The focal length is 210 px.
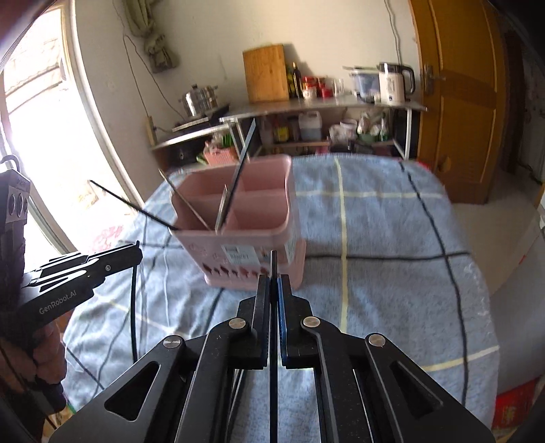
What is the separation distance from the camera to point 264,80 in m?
1.225

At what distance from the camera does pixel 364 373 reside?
0.058 metres

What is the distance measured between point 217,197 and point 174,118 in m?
1.730

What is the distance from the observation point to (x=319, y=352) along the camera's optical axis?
0.214 feet

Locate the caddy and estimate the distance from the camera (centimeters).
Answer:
[245,238], 20.9 centimeters

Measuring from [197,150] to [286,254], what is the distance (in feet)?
4.776

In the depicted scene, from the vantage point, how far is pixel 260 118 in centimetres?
136.9

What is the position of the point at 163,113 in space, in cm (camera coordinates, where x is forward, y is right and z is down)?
(136.1, -87.8, -94.1)

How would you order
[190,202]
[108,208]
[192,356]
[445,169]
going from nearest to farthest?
[192,356], [190,202], [445,169], [108,208]

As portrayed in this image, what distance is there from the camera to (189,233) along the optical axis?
0.225 m

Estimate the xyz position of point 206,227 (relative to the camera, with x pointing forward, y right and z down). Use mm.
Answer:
(269, -85, -2)

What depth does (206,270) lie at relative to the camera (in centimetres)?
28.5

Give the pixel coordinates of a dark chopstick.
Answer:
(273, 391)

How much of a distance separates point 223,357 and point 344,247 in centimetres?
26.5

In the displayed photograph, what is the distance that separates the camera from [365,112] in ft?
3.623

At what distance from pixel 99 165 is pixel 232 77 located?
122.2 centimetres

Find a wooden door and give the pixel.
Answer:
(459, 102)

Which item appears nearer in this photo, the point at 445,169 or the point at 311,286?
the point at 311,286

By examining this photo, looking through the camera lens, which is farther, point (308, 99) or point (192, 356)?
point (308, 99)

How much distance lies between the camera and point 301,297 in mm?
254
